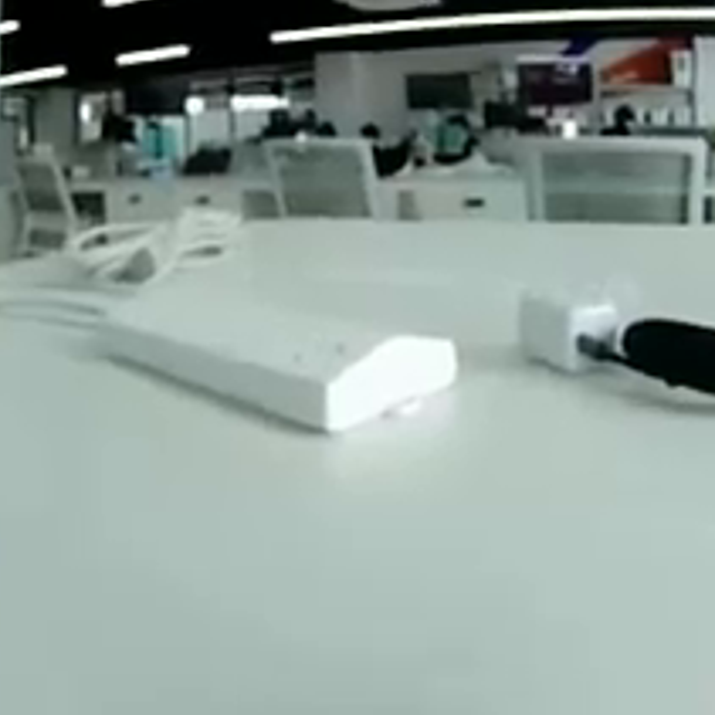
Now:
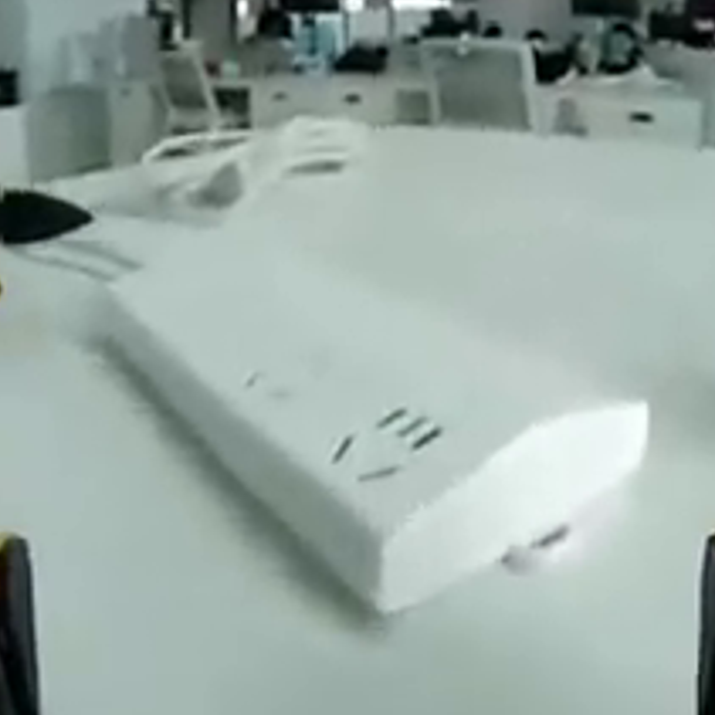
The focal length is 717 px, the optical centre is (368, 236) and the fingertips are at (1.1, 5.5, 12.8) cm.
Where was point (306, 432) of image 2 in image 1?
[270, 364]
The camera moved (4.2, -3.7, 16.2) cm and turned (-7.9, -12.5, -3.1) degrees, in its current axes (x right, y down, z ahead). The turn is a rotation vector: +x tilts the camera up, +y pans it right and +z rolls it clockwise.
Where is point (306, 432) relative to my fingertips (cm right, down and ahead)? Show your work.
Same point in image 1: (270, 364)
Lens distortion: small
Without the rotation = (270, 364) rotated by (7.9, 12.5, 3.1) degrees = (424, 262)
Disparity in y = 262 - 432 = -170 px
Pixels from centre = 262 - 236 = 26 px
Depth = (focal length * move down - pixels from centre * move ahead) / disparity = (717 * (-3.7) - 26 * 16.2) / (-170) = (-2652.9 - 421.2) / (-170) = -3074.1 / (-170) = 18.1 cm
Right of the camera ~ -1.6 cm
Down from the camera ~ 5.1 cm
Offset = (right, down, depth) - fingertips = (-1.6, 5.1, 18.1) - (1.1, 5.5, 12.8) = (-2.7, -0.4, 5.3) cm
Would the fingertips close on that exact spot? no
